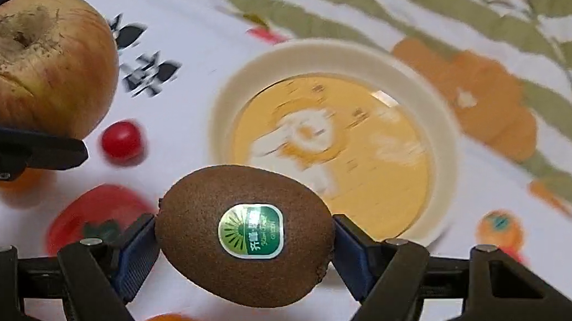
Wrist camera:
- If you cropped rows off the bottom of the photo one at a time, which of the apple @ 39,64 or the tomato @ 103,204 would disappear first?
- the tomato
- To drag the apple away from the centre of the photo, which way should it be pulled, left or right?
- left
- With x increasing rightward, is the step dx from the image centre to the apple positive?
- no
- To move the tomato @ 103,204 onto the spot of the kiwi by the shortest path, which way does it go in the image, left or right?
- right
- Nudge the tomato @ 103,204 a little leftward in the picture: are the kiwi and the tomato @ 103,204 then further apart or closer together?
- further apart
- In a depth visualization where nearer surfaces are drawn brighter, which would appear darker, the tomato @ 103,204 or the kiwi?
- the tomato
